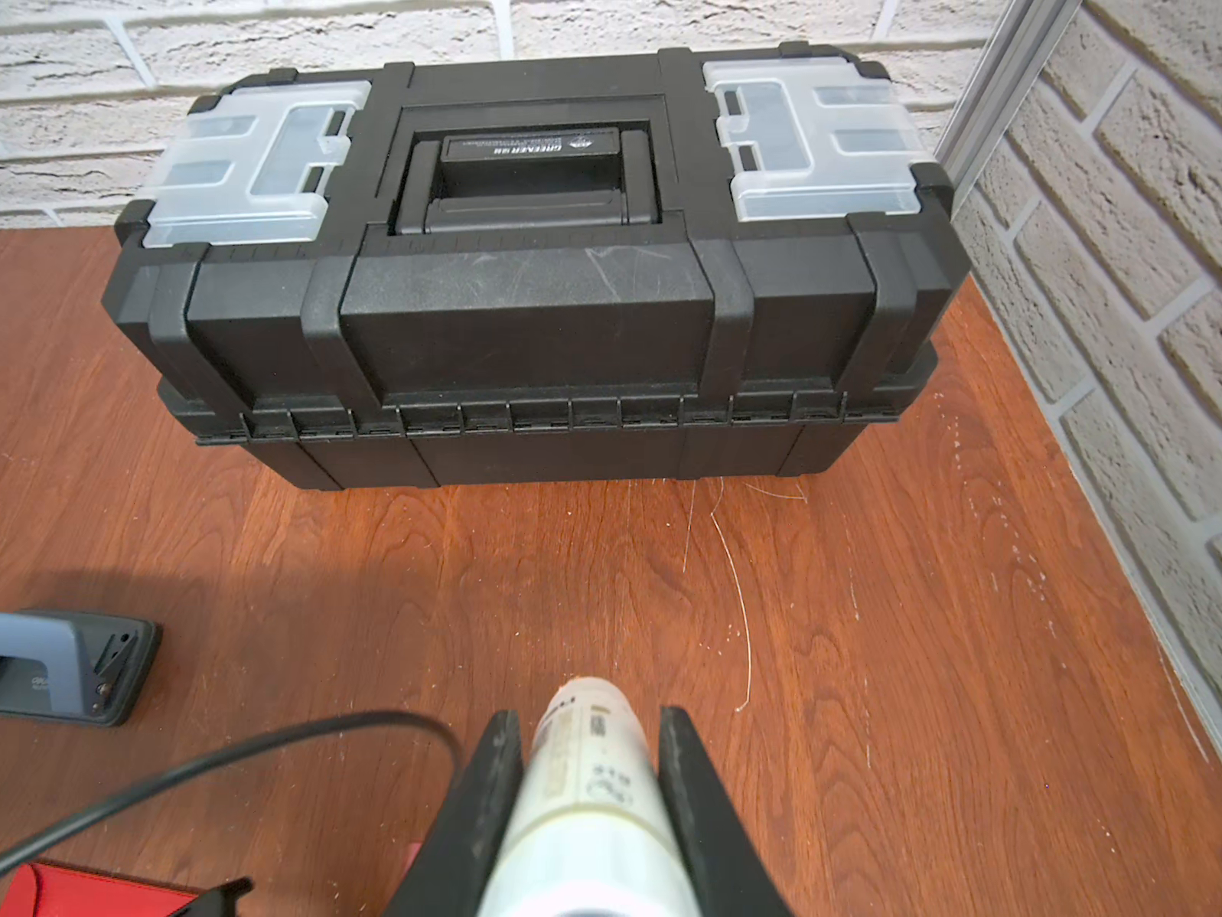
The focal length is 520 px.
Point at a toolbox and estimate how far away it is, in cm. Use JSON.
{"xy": [607, 268], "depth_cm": 22.3}
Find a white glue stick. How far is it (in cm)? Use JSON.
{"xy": [587, 854], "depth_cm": 5.3}
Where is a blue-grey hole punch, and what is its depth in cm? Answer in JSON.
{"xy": [47, 682], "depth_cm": 30.8}
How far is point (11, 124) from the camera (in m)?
0.458
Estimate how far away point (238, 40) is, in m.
0.411
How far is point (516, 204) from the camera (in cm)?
23.6
